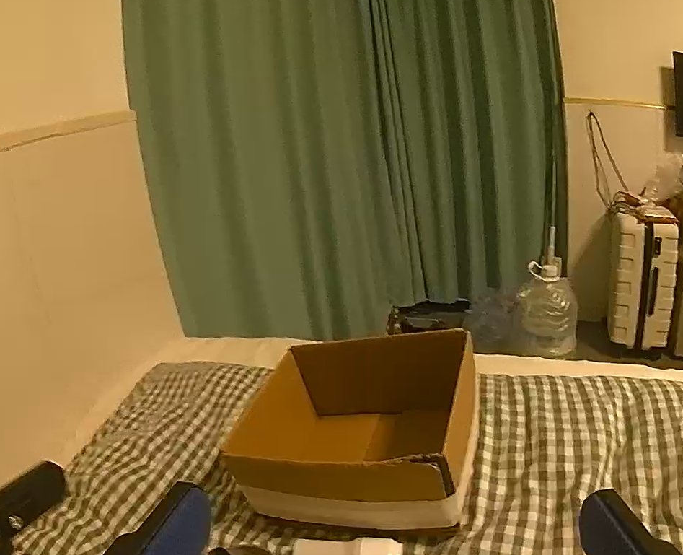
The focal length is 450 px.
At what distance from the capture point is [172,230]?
3.683 ft

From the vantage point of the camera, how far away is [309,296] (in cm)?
178.3

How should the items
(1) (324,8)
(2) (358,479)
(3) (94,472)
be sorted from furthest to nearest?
1. (1) (324,8)
2. (3) (94,472)
3. (2) (358,479)

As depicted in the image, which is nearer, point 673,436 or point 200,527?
point 200,527

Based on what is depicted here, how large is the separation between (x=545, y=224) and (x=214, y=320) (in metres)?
1.849

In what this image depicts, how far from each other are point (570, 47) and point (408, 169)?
46.01 inches

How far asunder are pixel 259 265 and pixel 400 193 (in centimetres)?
127.0

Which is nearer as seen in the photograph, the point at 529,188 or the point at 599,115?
the point at 599,115

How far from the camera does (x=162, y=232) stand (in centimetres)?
107.7

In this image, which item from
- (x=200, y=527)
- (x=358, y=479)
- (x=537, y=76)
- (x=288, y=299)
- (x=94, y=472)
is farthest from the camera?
(x=537, y=76)

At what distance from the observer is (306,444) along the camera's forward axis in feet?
1.772

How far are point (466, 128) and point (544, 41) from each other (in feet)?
2.223

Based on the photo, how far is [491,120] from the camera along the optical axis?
2192 mm

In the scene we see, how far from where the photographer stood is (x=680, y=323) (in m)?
1.615

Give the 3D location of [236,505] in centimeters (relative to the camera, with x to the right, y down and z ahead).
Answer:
(-13.5, 26.8, 47.6)

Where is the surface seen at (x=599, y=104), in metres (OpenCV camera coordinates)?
(1.274, -0.963, 1.901)

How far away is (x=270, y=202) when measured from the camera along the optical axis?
60.73 inches

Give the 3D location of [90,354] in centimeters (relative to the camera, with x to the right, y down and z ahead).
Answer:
(-52.8, 13.4, 81.3)

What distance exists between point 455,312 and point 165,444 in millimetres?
2066

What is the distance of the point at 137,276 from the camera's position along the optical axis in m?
0.963

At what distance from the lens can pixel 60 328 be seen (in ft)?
2.444

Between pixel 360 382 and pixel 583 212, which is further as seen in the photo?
pixel 583 212

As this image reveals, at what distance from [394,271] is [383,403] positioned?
1.972 m
